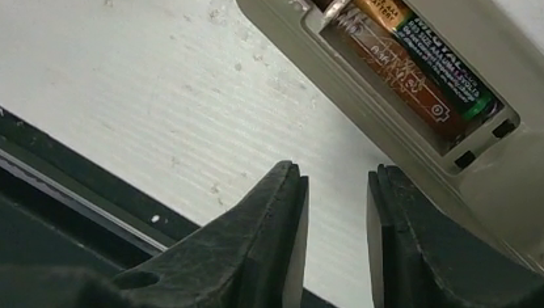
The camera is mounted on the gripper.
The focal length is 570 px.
Does the spot at [3, 240] lie farther from the camera than the spot at [346, 163]?
yes
How far off is the spot at [252, 54] from whoever took this picture?
Maybe 17.5 cm.
What's the length of the vector from the spot at [201, 203] to the spot at [346, 163]?
Estimated: 5.7 cm.
